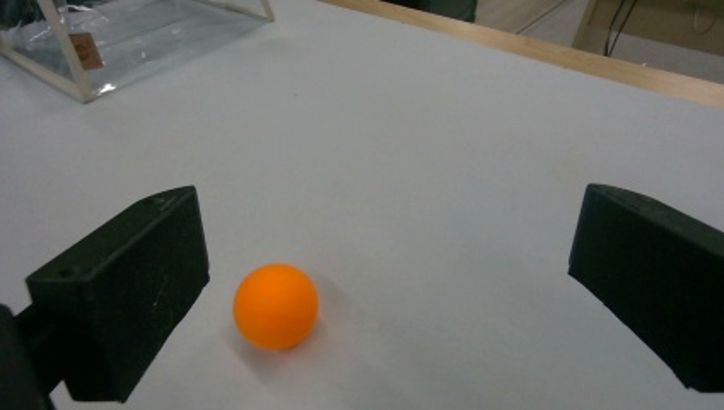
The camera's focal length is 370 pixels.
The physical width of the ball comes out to 0.039 m.
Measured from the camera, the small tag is 0.338 m away.
